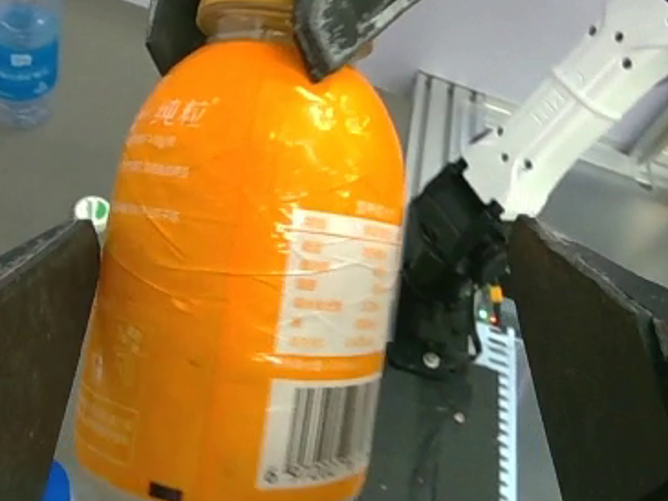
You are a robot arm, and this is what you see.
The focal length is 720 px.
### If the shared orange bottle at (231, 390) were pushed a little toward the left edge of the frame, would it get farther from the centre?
yes

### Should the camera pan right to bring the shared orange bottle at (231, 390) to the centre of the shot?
no

